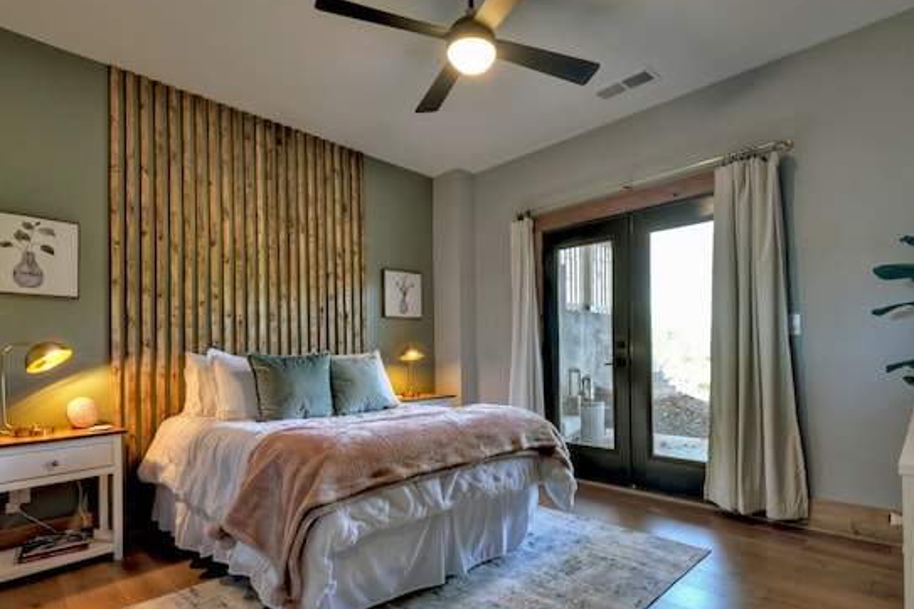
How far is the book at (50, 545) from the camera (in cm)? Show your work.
Edge pixels: (19, 552), (92, 536)
Real size ~ 38.5 cm
Size in the image = sqrt((92 - 19)**2 + (552 - 536)**2) = 75 px
Focal length ~ 480 px
Depth = focal length * real size / size in the image = 480 * 38.5 / 75 = 246.4 cm
